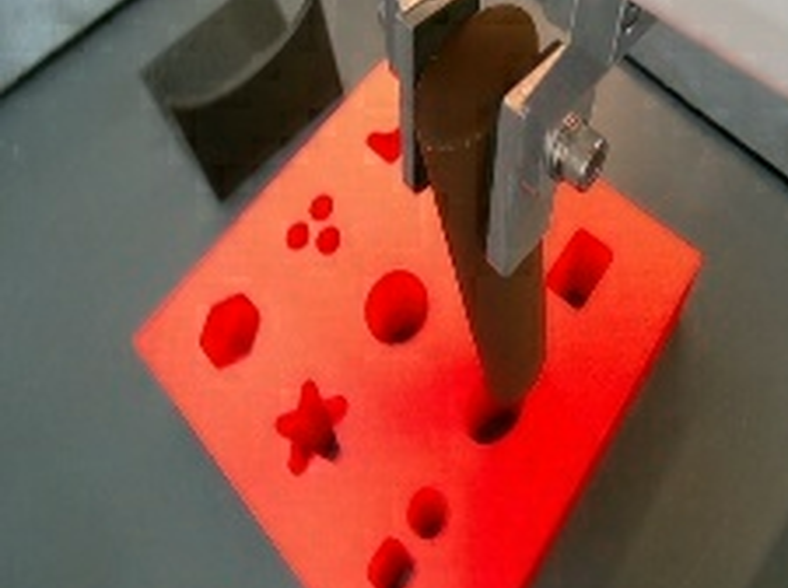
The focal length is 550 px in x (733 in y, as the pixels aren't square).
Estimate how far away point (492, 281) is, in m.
0.16
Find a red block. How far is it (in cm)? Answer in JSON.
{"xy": [355, 428], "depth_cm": 27.5}
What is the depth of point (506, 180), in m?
0.12
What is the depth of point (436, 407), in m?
0.28
